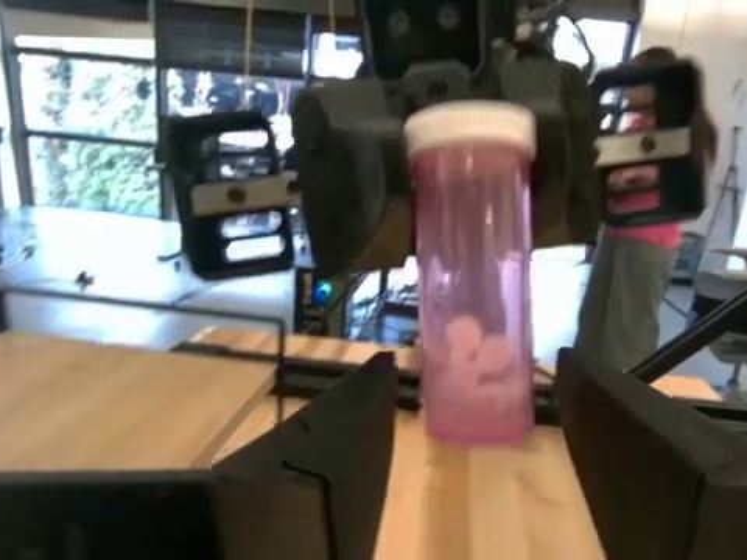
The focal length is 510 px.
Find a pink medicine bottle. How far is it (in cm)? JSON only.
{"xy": [470, 137], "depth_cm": 9.6}
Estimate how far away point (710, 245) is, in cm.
486.4
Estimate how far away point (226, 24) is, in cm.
412.9
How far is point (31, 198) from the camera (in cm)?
435.6
